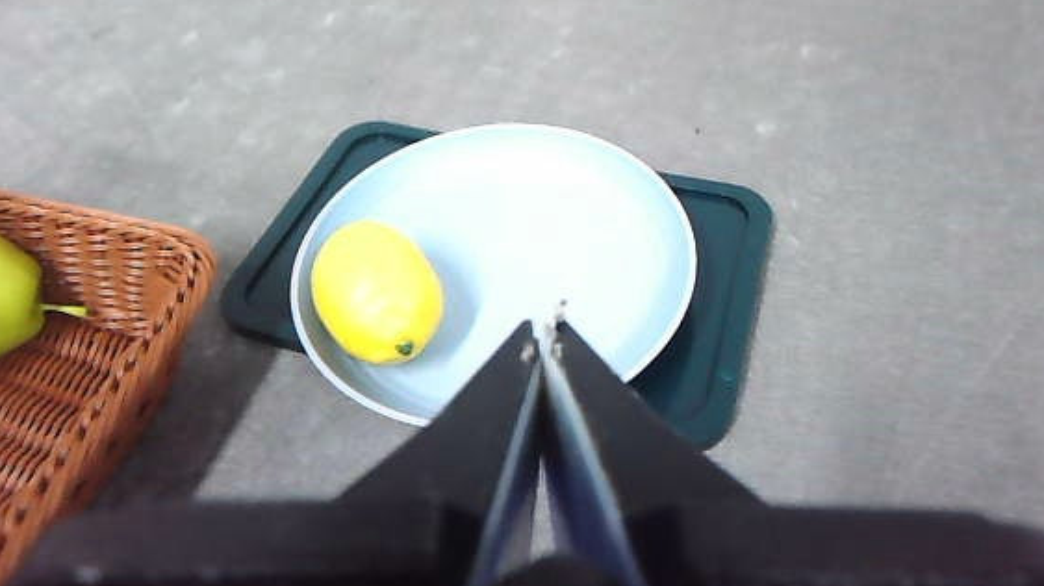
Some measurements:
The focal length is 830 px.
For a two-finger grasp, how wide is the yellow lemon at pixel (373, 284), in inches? 2.7 in.
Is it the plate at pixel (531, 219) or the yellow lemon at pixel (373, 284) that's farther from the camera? The plate.
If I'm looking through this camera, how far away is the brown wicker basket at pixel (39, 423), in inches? 15.3 in.
